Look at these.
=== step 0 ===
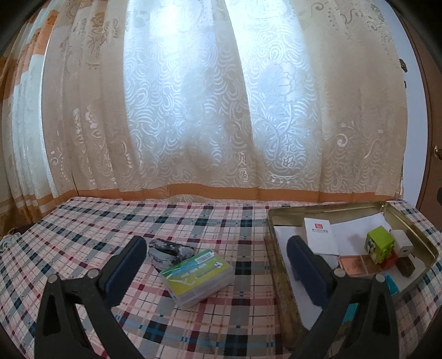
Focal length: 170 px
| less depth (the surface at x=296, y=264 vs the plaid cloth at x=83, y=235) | the surface at x=296, y=264 |
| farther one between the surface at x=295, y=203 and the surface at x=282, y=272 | the surface at x=295, y=203 |
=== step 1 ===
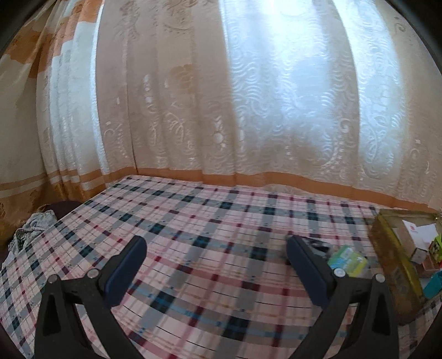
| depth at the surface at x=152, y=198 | 35.8 centimeters |
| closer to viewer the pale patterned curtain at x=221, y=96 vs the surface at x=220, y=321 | the surface at x=220, y=321 |
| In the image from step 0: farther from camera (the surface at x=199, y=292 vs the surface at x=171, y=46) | the surface at x=171, y=46 |
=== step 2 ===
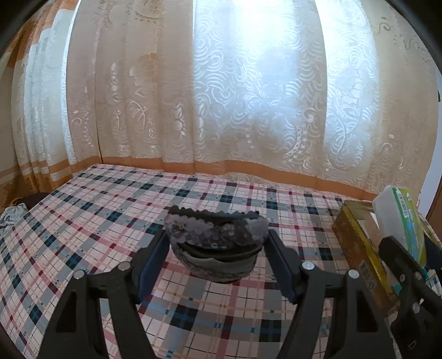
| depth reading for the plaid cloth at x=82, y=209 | 24.5 centimeters |
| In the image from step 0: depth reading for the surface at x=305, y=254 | 8.0 centimeters |
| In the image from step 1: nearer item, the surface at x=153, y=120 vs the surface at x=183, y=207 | the surface at x=183, y=207 |
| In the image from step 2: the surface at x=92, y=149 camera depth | 40.9 centimeters |
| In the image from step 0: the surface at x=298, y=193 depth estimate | 34.8 centimeters |
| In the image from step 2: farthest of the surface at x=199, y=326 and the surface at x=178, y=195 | the surface at x=178, y=195 |
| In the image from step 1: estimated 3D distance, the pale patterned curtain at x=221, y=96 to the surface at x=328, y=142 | 23.1 centimeters |
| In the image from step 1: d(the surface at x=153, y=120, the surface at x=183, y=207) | 23.8 centimeters |
